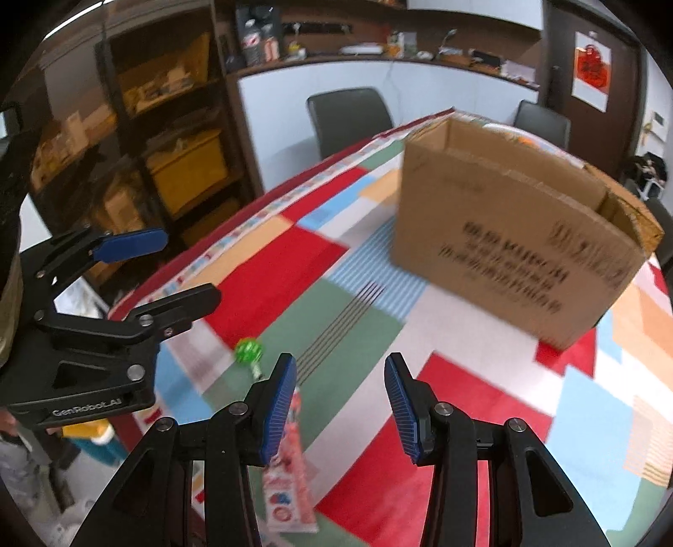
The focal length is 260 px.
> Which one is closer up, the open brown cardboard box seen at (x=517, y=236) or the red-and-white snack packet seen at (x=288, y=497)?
red-and-white snack packet
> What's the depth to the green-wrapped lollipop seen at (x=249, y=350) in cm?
22
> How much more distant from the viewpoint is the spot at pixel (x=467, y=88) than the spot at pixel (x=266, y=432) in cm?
122
